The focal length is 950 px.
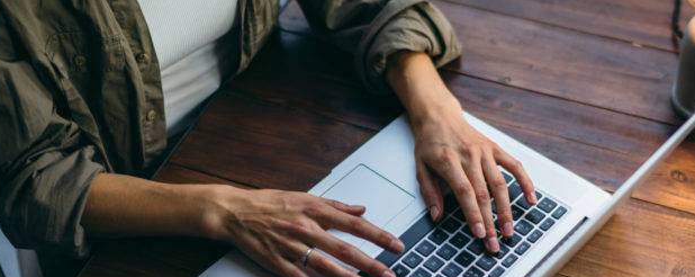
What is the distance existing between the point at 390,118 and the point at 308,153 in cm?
11

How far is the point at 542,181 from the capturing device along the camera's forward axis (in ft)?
3.26

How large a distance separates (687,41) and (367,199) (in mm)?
403

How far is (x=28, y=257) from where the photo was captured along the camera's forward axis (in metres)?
1.20

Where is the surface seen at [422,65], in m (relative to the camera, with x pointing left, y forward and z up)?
(-0.09, 1.11, 0.09)

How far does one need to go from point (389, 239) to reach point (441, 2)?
46 cm

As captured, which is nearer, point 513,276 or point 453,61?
point 513,276

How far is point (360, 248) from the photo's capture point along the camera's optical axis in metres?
0.94

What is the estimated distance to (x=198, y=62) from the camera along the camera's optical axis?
1.21m

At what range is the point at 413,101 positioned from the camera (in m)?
1.08

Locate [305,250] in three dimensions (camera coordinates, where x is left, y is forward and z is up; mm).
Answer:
(40, 916, -108)

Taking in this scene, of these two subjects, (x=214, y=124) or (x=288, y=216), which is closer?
(x=288, y=216)

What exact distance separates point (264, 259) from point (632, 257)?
37 centimetres

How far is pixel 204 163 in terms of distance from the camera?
107 cm

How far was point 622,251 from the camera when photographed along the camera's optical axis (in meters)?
0.94

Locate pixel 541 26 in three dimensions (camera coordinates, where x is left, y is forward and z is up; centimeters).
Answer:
(-25, 121, 15)

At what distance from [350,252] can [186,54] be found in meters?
0.39

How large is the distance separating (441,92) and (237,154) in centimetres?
24

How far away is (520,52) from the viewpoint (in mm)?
1179

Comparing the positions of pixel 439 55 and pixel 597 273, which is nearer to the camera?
pixel 597 273

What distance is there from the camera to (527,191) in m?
0.97
